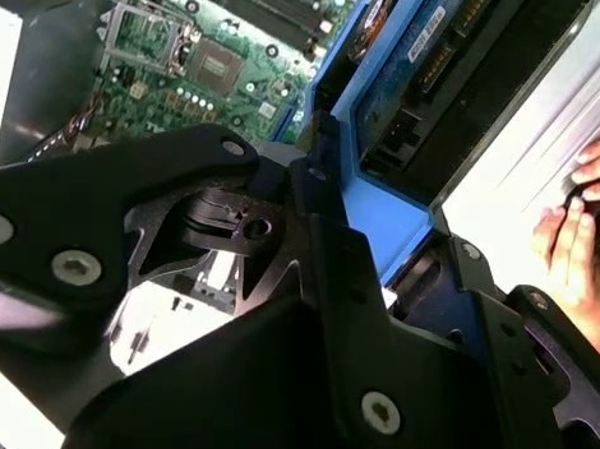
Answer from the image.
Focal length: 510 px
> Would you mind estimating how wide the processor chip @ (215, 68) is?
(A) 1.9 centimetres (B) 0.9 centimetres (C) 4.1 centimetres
(C) 4.1 centimetres
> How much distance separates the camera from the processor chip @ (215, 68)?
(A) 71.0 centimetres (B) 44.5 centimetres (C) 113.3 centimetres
(B) 44.5 centimetres
